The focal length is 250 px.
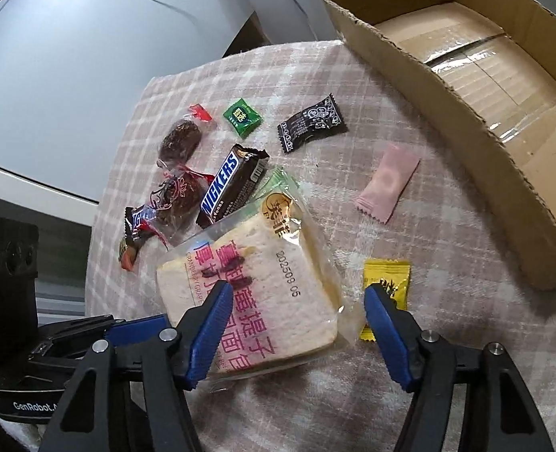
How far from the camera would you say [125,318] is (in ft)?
0.766

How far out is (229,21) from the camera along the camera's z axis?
44.7cm

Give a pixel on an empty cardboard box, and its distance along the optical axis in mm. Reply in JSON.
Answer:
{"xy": [435, 90], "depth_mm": 82}

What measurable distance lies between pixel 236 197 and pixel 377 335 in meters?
0.127

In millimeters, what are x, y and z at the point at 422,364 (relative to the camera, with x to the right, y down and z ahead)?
(44, 44, 58)

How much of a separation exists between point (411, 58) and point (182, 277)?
16.5 cm

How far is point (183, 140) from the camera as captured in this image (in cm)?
21.8

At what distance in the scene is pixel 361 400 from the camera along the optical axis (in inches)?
4.54

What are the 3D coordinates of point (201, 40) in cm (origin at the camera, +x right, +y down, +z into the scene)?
(-17.8, -40.3, 41.1)

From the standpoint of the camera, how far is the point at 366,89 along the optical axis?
15.6cm

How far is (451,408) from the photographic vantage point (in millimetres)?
87

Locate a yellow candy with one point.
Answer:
[389,283]

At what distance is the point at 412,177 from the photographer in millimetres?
132

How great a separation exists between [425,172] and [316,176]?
0.235 feet

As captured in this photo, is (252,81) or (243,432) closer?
(243,432)

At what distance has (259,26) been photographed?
550 mm

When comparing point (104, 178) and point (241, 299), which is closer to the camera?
point (241, 299)

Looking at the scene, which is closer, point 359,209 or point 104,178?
point 359,209

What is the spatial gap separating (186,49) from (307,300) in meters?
0.532

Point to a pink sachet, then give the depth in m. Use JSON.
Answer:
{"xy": [389, 182], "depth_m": 0.134}
